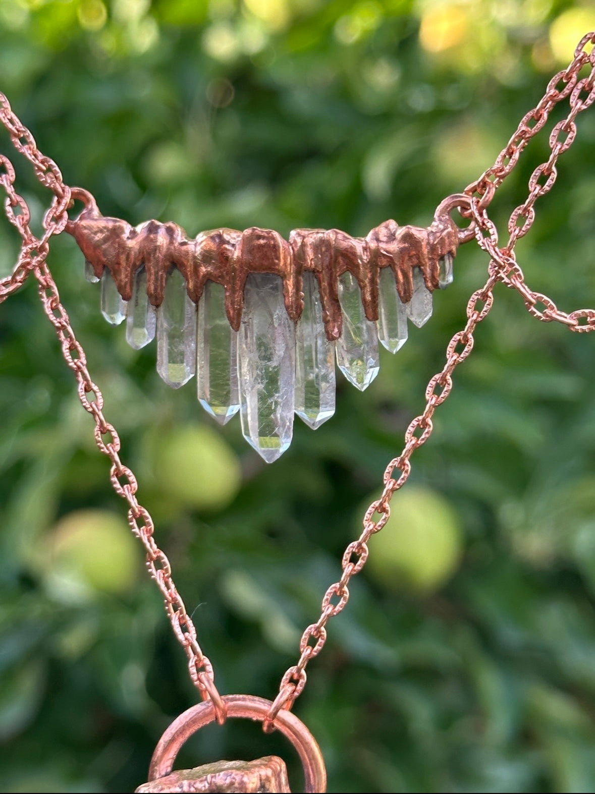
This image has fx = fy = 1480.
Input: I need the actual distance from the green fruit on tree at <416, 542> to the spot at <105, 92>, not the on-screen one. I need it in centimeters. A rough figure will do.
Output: About 33 centimeters.
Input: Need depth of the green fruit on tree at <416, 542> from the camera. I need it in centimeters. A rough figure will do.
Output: About 87 centimeters.
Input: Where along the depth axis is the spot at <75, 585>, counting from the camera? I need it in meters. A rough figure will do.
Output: About 0.83 meters.
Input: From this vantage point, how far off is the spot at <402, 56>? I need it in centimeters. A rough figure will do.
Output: About 101 centimeters.
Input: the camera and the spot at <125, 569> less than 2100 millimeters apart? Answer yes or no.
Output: Yes.
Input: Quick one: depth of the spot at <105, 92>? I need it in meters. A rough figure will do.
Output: About 0.90 meters.
